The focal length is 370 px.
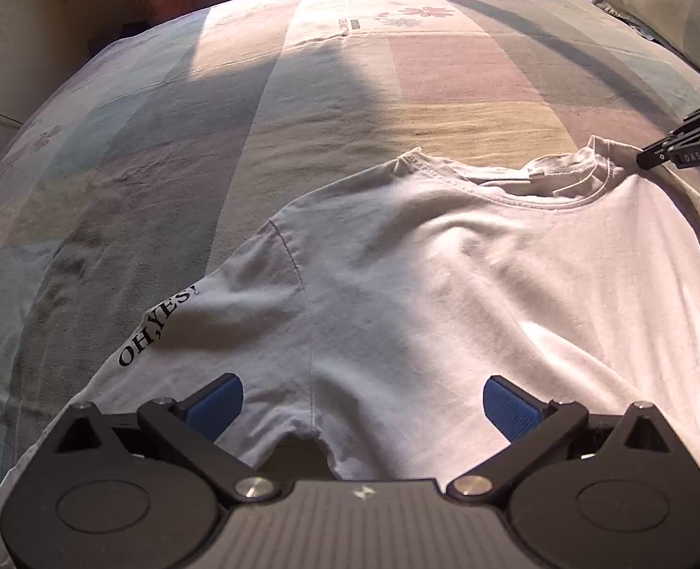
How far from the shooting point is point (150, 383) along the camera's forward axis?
0.763 feet

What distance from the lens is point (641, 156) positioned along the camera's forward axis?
0.855 ft

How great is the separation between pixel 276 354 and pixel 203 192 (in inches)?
7.51

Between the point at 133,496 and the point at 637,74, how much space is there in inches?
28.94

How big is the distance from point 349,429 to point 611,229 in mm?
255

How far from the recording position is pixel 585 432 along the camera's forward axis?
7.7 centimetres

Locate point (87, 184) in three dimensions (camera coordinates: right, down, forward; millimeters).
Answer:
(-350, -133, 391)

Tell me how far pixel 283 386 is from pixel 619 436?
0.191 meters

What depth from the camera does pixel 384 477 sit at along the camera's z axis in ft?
0.611

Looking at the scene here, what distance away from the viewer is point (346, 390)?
0.217m

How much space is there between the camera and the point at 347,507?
0.178 feet

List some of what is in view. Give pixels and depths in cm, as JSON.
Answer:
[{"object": "small dark label", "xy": [353, 24], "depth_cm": 55.3}, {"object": "white T-shirt", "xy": [467, 303], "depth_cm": 23.5}, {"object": "bedspread", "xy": [418, 84], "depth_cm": 39.4}]

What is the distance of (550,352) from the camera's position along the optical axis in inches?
8.17

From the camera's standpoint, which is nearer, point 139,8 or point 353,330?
point 353,330

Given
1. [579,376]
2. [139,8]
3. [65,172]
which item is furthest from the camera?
[139,8]

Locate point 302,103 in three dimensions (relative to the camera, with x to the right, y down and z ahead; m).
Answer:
(-0.056, -0.211, 0.394)

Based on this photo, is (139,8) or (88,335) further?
(139,8)

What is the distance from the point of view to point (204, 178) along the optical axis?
13.52 inches
